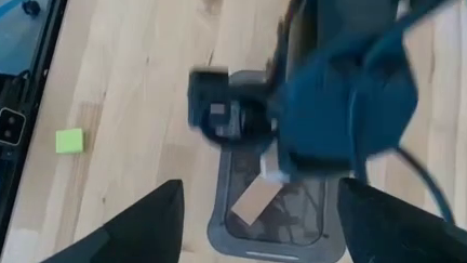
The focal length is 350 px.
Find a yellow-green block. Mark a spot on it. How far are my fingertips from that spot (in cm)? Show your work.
Where the fingertips would meet: at (259, 199), depth ≈ 10.9 cm
Yellow-green block: at (68, 137), depth ≈ 46.0 cm
Ahead = object depth − fingertip depth = 46.0 − 10.9 = 35.1 cm
Right of the fingertips ≈ -21.7 cm
Down from the fingertips ≈ -2.1 cm
Total distance = √(ahead² + right² + down²) = √(35.1² + (-21.7)² + (-2.1)²) = 41.3 cm
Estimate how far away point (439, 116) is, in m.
0.438
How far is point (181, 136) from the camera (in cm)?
46.5
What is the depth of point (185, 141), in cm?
46.3
